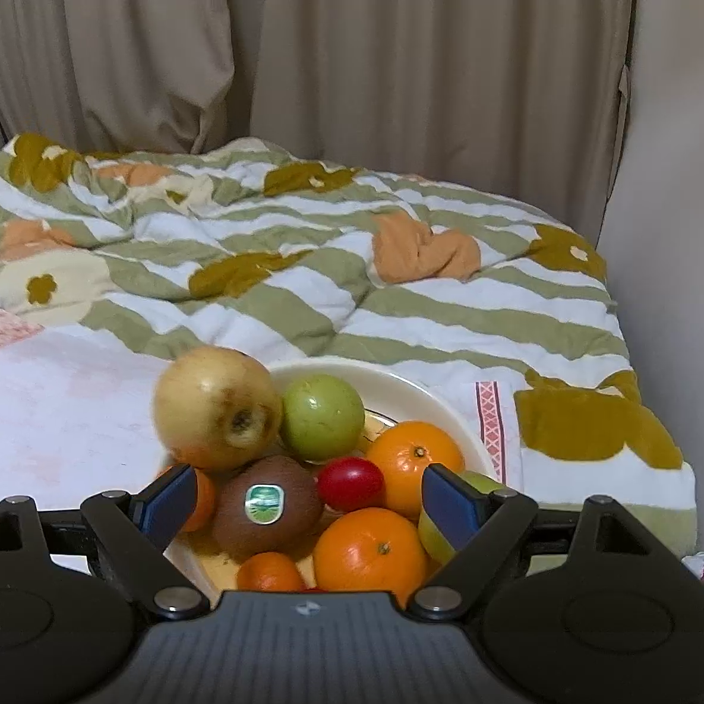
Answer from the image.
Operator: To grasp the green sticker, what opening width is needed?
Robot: about 0.8 inches
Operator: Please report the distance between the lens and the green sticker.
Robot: about 8.4 inches
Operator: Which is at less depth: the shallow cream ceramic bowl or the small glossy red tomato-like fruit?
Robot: the small glossy red tomato-like fruit
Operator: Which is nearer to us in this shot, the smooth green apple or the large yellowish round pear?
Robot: the large yellowish round pear
